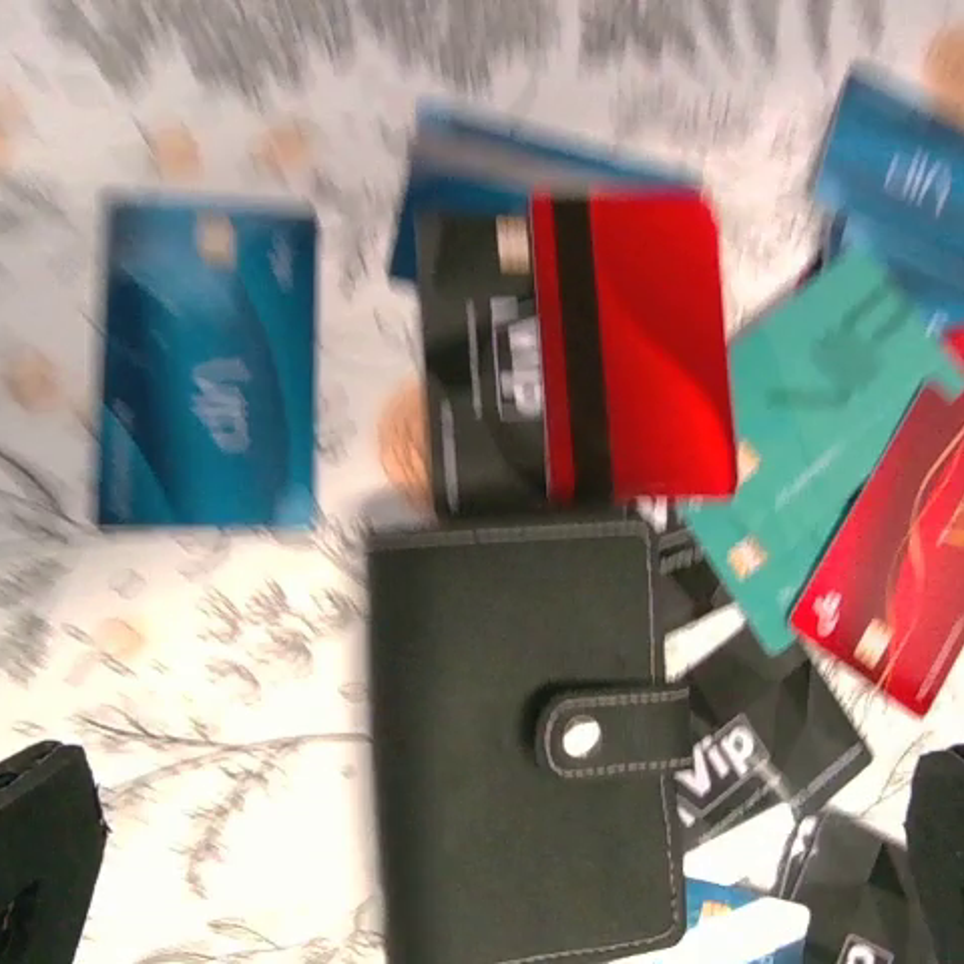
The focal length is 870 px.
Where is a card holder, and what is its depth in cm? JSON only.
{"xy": [531, 713], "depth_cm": 20.9}
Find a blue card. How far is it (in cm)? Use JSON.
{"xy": [211, 256], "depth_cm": 22.5}
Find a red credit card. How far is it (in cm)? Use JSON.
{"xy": [890, 601], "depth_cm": 25.0}
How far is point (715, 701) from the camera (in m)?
0.238
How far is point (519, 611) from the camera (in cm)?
21.1
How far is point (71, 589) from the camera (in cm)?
20.8
